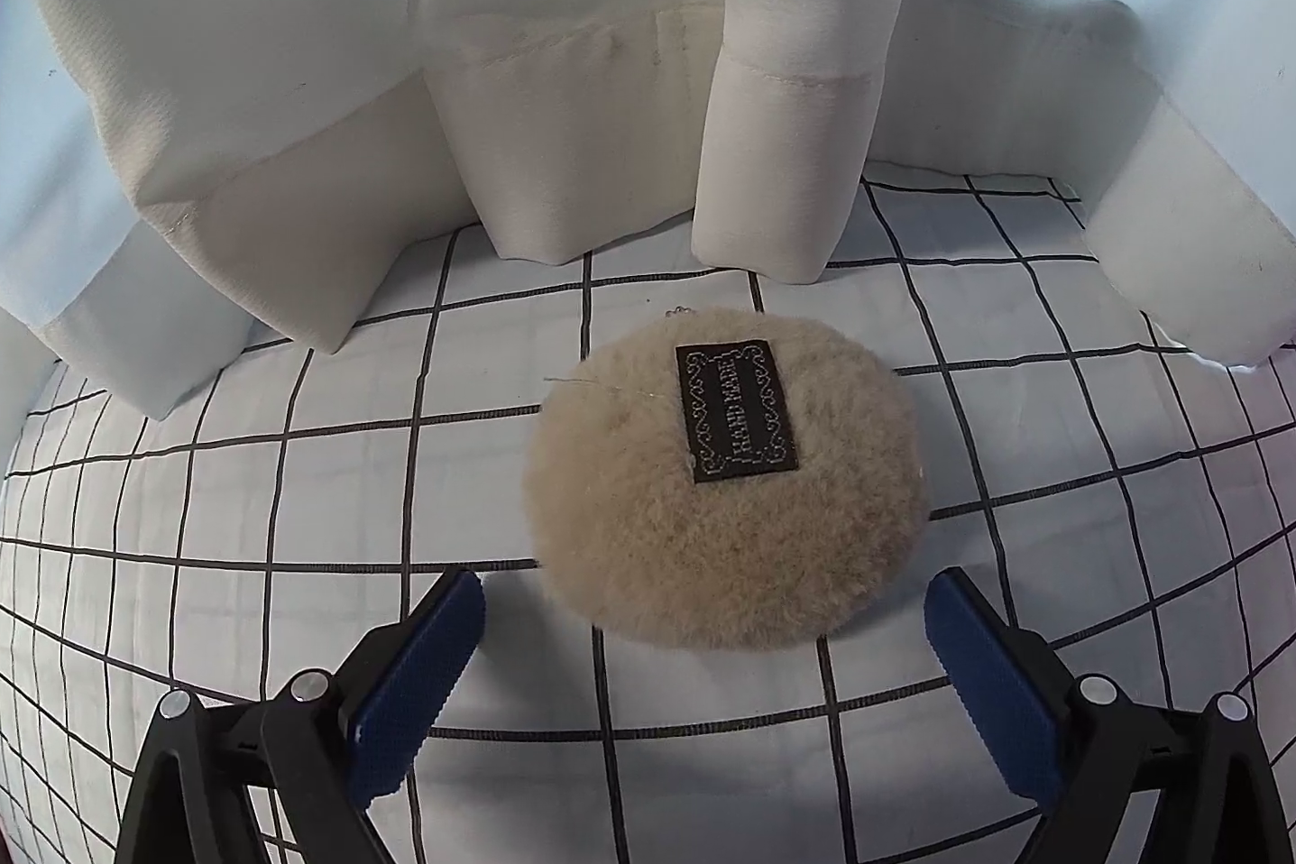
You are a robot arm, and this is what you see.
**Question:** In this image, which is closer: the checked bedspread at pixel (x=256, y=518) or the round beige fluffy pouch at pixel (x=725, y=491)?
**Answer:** round beige fluffy pouch

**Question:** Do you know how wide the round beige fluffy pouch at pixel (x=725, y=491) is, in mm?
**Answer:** 70

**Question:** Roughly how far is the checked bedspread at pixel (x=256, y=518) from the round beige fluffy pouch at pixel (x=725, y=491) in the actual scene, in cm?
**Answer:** 13.9

